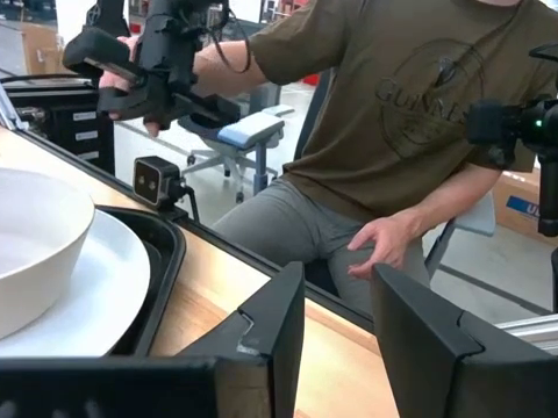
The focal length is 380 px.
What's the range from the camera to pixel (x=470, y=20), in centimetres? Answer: about 49.5cm
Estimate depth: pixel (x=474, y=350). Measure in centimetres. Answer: about 5.7cm
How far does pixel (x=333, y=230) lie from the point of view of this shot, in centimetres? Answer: about 66.6cm
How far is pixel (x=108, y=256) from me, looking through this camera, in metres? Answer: about 0.312m
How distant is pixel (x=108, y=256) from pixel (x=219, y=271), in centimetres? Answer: about 9.6cm
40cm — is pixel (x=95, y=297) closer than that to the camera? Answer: yep
